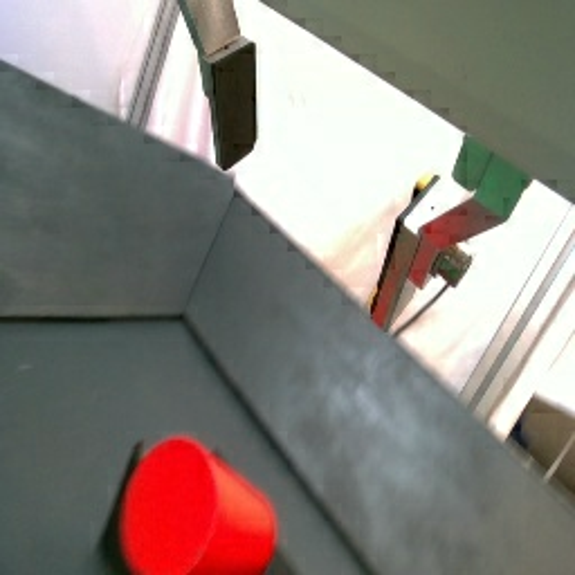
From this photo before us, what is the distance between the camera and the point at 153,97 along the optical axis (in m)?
0.945

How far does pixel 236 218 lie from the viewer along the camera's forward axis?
62.6 centimetres

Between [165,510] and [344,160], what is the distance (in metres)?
0.592

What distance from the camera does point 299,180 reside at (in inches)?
28.20

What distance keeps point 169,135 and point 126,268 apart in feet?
1.784

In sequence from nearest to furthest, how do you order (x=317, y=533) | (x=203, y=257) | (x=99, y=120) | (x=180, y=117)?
(x=317, y=533), (x=99, y=120), (x=203, y=257), (x=180, y=117)

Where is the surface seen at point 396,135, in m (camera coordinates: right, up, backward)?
(0.204, 0.204, -0.618)

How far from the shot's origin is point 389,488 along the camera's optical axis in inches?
16.13

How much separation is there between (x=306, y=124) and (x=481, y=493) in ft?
1.847

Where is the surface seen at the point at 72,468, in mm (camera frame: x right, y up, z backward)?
(-171, -110, -286)

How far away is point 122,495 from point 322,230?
515 mm

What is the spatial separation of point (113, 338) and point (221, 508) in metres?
0.310

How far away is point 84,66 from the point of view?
2.903ft

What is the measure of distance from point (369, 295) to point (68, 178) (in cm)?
47.2

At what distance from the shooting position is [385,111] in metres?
0.631

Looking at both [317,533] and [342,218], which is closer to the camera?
[317,533]

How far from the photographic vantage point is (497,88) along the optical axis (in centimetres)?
6.1

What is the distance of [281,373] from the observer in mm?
484

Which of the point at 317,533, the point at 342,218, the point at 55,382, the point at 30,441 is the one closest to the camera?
the point at 30,441

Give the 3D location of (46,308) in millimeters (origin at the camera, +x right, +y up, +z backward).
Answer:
(-255, -15, -379)

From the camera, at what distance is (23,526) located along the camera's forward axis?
23.9 cm

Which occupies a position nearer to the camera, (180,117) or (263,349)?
(263,349)

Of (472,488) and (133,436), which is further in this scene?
(472,488)
